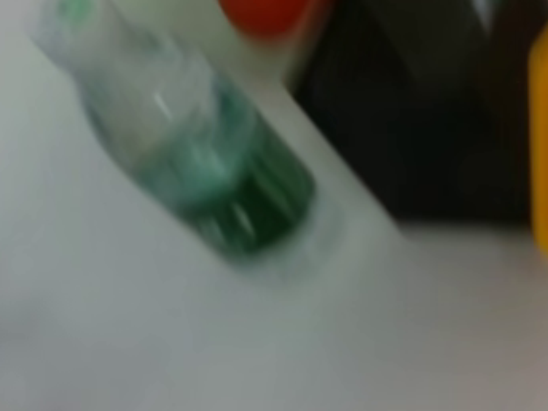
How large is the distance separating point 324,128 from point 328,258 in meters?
0.07

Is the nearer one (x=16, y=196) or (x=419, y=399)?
(x=419, y=399)

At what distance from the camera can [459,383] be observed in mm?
379

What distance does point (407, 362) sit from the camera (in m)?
0.39

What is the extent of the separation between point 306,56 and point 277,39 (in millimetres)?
153

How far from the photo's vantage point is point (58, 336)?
49.8cm

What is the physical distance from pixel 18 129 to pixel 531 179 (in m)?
0.36

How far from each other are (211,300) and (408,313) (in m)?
0.10

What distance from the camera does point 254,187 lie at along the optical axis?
15.88 inches

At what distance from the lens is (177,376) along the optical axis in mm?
445

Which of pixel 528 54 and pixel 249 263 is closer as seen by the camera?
pixel 528 54

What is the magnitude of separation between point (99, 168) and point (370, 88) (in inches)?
9.52

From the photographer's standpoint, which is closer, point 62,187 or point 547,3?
point 547,3

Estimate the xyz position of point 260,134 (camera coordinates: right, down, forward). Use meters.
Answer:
(-0.006, -0.029, 0.400)

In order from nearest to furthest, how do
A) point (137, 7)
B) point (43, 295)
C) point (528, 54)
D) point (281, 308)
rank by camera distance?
point (528, 54) < point (281, 308) < point (43, 295) < point (137, 7)

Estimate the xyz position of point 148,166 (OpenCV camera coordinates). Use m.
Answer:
(-0.050, -0.016, 0.386)

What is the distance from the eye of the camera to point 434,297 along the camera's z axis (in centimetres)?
40.3

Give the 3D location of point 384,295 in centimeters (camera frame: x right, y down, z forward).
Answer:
(4.6, 3.8, 41.5)

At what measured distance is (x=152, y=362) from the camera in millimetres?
457

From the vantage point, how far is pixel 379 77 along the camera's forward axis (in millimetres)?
345

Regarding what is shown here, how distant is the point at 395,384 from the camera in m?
0.39

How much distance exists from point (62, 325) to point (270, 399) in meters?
0.14

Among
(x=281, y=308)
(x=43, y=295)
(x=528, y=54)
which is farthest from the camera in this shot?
(x=43, y=295)
